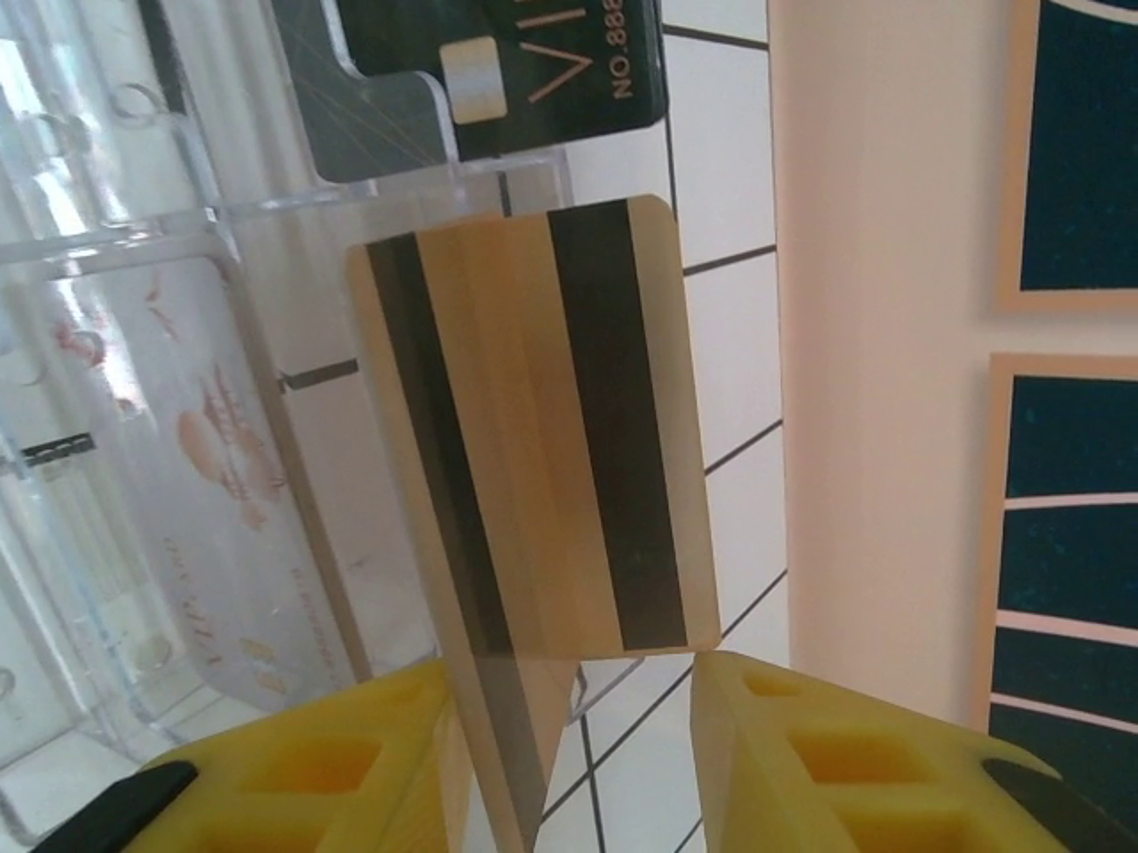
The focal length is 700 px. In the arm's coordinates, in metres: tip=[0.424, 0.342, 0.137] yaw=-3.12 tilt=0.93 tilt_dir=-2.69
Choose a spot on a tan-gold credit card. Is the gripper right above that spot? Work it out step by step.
Tan-gold credit card: at (534, 445)
Going straight down, the gripper lands at: (535, 674)
Gap right in the image ≈ 0.010 m
Gap up in the image ≈ 0.031 m
Image right, in the arm's axes = (cos(yaw), sin(yaw)) = (cos(-3.12), sin(-3.12)) = (-1.000, -0.022)
Image up, in the arm's axes = (-sin(yaw), cos(yaw)) = (0.022, -1.000)
Move = gap right × image right + gap up × image up = 0.010 × (-1.000, -0.022) + 0.031 × (0.022, -1.000) = (-0.009, -0.031) m
Goal = tip + move = (0.424, 0.342) + (-0.009, -0.031) = (0.415, 0.311) m
Distance to move = √((-0.009)² + (-0.031)²) = 0.032 m
Lined up (within 0.02 m)? 0.032 ≥ 0.02, so no
